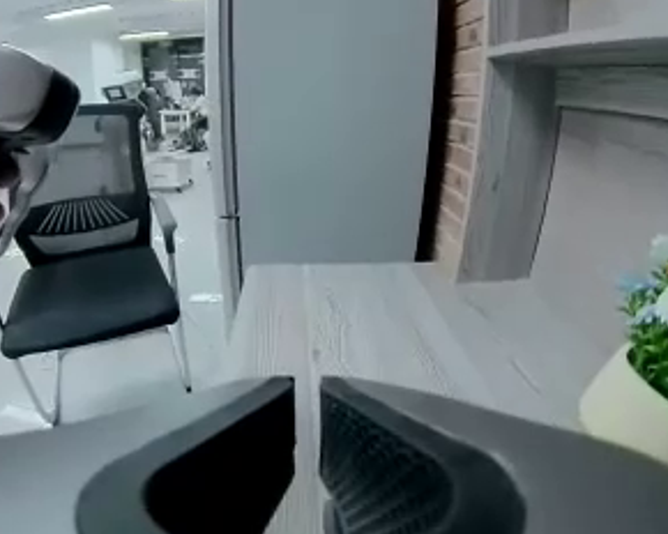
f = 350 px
Pixel (x=194, y=90) — depth? Answer: Seen from the camera, pixel (x=194, y=90) lies at a depth of 151.6 inches.
Pixel (x=362, y=159) — depth? Answer: Seen from the camera, pixel (x=362, y=159) lies at a depth of 32.6 inches.
Pixel (x=390, y=169) — depth? Answer: Seen from the camera, pixel (x=390, y=169) lies at a depth of 33.3 inches.
Pixel (x=169, y=449) — depth? Answer: Seen from the camera, pixel (x=169, y=449) lies at a depth of 2.6 inches.
Pixel (x=100, y=33) — depth? Answer: Seen from the camera, pixel (x=100, y=33) lies at a depth of 126.6 inches.
Pixel (x=524, y=136) — depth? Answer: Seen from the camera, pixel (x=524, y=136) lies at a depth of 17.1 inches.
how far is it pixel (x=100, y=33) to pixel (x=362, y=159) Answer: Measured point to point, pixel (x=100, y=33) and pixel (x=362, y=159) are 182.7 inches apart.
What distance separates pixel (x=213, y=348) from the camera? Answer: The estimated depth of pixel (x=213, y=348) from the camera is 57.6 inches.
